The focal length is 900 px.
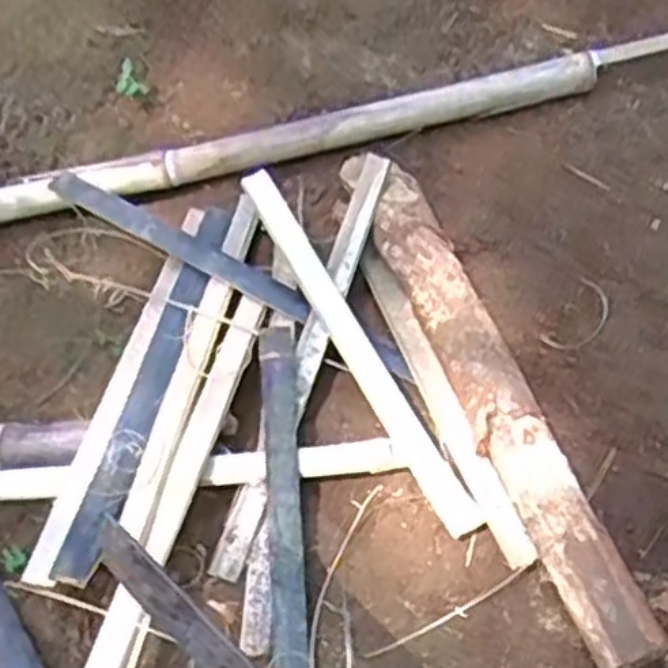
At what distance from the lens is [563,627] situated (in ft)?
2.428

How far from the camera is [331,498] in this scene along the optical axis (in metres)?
0.863

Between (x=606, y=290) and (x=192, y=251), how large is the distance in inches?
16.92

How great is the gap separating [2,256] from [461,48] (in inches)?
22.38

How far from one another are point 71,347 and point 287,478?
11.47 inches

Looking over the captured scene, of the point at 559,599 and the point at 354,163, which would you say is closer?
the point at 559,599

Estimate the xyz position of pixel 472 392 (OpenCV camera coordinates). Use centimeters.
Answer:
(12.9, 5.4, 83.3)

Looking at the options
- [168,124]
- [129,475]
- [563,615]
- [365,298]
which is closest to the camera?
[563,615]

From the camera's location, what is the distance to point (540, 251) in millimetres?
968

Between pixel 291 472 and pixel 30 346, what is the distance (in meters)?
0.322

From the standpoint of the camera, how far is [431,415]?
0.866 m

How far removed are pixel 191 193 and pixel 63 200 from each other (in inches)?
5.07

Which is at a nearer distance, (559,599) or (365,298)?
(559,599)

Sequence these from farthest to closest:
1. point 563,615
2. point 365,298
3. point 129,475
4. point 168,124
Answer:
point 168,124, point 365,298, point 129,475, point 563,615

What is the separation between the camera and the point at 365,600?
79.2cm

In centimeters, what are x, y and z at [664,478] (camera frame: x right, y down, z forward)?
(30.7, 13.2, 80.1)

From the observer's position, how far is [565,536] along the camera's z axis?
73.3 cm

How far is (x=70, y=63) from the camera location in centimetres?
115.7

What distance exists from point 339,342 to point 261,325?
0.085 metres

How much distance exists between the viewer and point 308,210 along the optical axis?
3.390 feet

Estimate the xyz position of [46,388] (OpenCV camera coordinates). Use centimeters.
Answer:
(-28.0, 5.9, 95.4)

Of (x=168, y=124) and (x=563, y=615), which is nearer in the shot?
(x=563, y=615)

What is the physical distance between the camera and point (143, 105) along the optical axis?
3.737 feet
